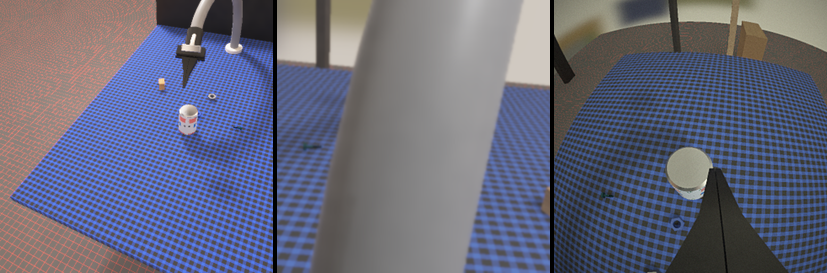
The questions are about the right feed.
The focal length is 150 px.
From where this photo was taken, how far away is pixel x=637, y=139?
(1) 22.9cm
(2) 38.3cm
2
From the bolt at x=606, y=195, how far is the can at x=688, y=171?
(1) 23.2cm
(2) 39.9cm
1
Depth of the nut at x=673, y=224 from the viewer?
(1) 12.7cm
(2) 26.1cm
2
whether the can at x=688, y=171 is farther from the viewer than pixel x=798, y=136
(1) No
(2) Yes
1
What's the range from the camera to the bolt at x=606, y=195?
(1) 29.6cm
(2) 99.7cm
(3) 16.1cm
(4) 54.3cm
1
How far does the camera sit from pixel x=748, y=30?
(1) 216.0cm
(2) 92.4cm
(3) 141.3cm
(4) 330.2cm
3
What depth does the camera see pixel x=821, y=206 at?
(1) 35.9cm
(2) 53.3cm
(3) 24.2cm
(4) 16.3cm
3
Give the depth of pixel x=589, y=165 relative to the camera.
(1) 35.0cm
(2) 71.2cm
1
